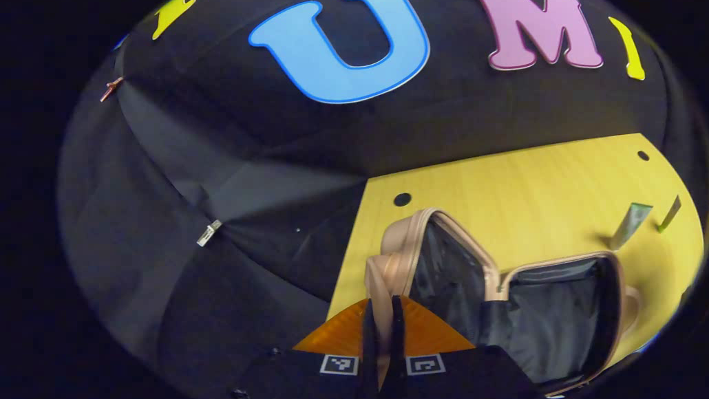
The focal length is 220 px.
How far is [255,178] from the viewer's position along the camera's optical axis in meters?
0.63

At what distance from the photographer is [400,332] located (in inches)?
3.53

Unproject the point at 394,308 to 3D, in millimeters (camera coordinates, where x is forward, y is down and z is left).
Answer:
(117, 75, -22)

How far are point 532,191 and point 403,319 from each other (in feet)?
1.76

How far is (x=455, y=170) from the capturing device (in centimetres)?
60.7

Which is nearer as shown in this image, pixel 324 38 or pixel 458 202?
pixel 324 38

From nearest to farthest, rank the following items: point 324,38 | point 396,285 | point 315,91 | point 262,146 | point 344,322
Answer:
point 344,322
point 396,285
point 324,38
point 315,91
point 262,146

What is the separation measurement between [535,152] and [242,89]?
0.84 meters

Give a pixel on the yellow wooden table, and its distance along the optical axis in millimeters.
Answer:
(537, 181), 432 millimeters

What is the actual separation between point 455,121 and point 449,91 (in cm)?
9.8

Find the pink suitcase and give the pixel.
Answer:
(495, 277)

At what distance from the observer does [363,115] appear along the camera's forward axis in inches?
19.69

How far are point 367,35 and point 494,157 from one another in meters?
0.52

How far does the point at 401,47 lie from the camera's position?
32.1 cm

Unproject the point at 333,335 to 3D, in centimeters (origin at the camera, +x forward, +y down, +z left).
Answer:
(9.0, 7.6, 1.3)

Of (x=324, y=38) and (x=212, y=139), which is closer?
(x=324, y=38)

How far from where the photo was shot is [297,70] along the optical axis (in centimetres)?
38.3

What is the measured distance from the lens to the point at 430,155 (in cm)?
59.4

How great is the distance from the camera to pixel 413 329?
0.294 ft
